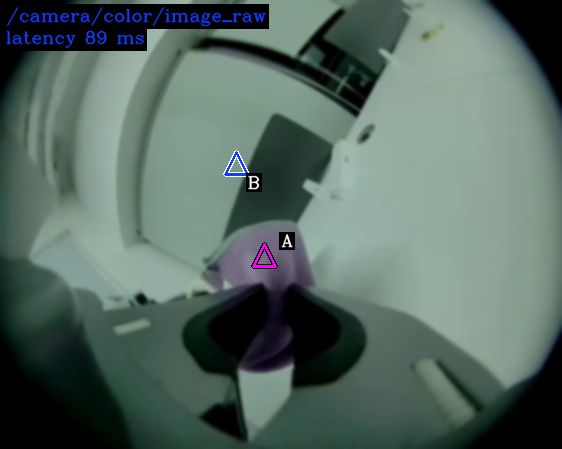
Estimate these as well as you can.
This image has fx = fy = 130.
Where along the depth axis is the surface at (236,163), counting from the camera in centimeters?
59.1 centimetres
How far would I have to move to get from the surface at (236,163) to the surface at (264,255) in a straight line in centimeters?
61.0 centimetres
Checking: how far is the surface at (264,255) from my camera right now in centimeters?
10.2 centimetres
